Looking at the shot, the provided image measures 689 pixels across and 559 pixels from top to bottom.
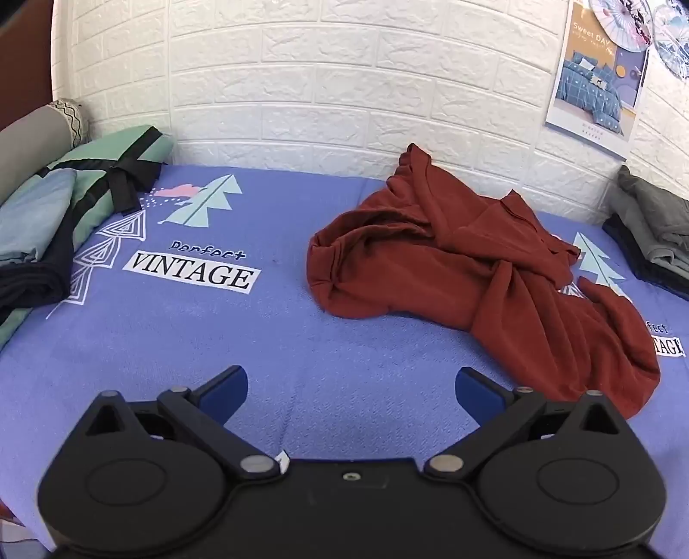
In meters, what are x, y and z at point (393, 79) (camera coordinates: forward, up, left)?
(0.414, 0.332, -0.063)

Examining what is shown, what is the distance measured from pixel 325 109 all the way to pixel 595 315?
0.490 m

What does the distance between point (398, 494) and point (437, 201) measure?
393mm

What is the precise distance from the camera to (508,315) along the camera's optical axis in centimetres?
26.3

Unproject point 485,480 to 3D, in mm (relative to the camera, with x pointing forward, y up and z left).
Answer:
(51, -37, -26)

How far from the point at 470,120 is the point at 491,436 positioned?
0.511 meters

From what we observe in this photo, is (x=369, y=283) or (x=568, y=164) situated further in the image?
(x=568, y=164)

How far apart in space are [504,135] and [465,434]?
1.537 ft

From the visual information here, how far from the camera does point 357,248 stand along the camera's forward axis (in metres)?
0.306

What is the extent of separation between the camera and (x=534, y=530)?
0.117 ft

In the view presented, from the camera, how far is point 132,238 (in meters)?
0.330

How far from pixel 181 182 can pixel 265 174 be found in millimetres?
144

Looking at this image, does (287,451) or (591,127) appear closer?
(287,451)

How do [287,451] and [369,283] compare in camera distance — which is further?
[369,283]

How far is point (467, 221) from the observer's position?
0.369 meters

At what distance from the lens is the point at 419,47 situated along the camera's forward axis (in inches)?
14.59

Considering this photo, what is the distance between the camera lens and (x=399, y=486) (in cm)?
5.3

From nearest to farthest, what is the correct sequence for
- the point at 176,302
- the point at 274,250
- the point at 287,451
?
the point at 287,451 < the point at 176,302 < the point at 274,250

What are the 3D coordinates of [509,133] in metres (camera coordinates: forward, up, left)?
(0.440, 0.265, -0.260)

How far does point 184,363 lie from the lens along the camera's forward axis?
0.222m

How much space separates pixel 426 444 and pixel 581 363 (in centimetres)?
17.3

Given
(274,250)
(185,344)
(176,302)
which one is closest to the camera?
(185,344)

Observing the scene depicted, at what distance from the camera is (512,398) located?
3.60 inches
